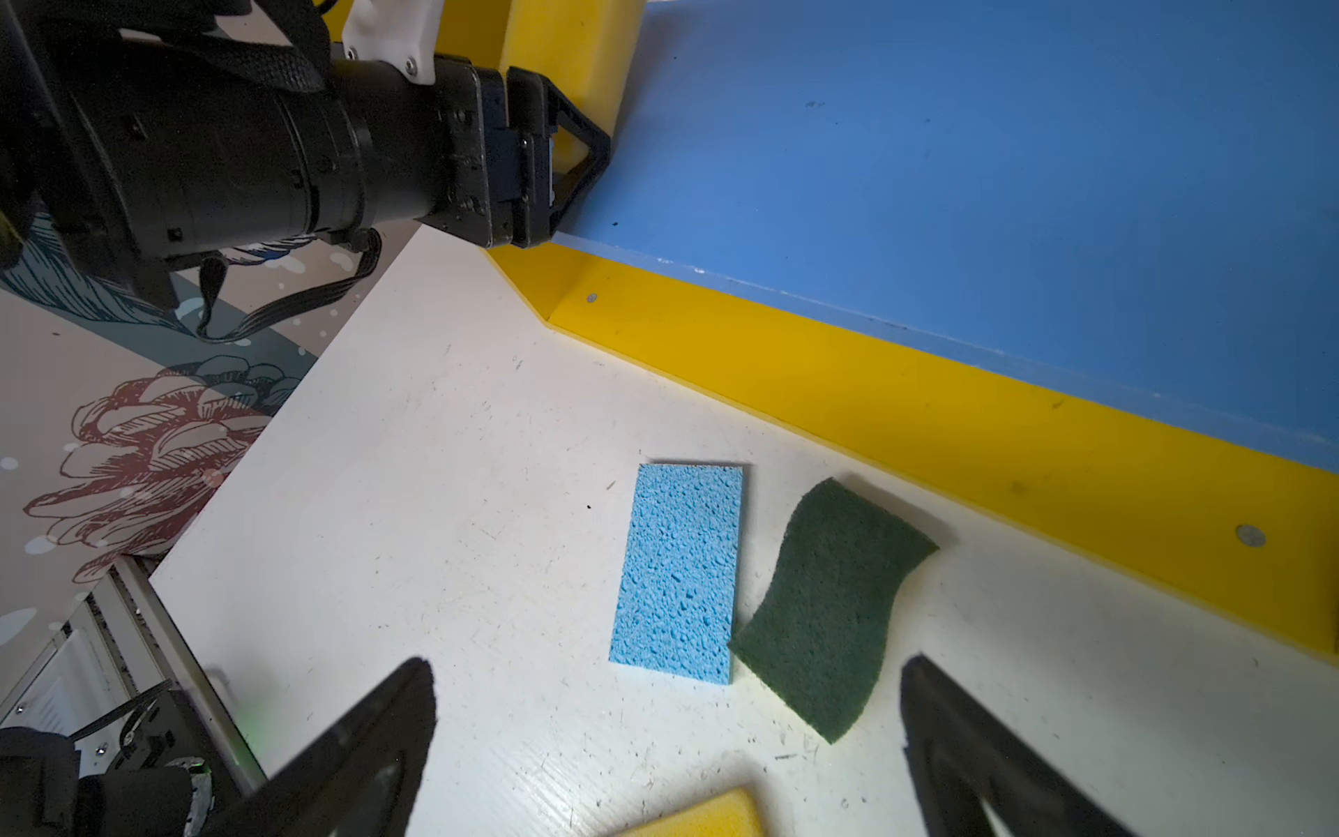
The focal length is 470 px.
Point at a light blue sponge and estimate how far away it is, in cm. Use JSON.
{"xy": [681, 571], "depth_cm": 29.4}
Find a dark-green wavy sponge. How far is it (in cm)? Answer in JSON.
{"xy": [833, 600], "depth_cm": 25.2}
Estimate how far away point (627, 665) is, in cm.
29.4
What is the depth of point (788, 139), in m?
0.24
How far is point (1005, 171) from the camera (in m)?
0.19
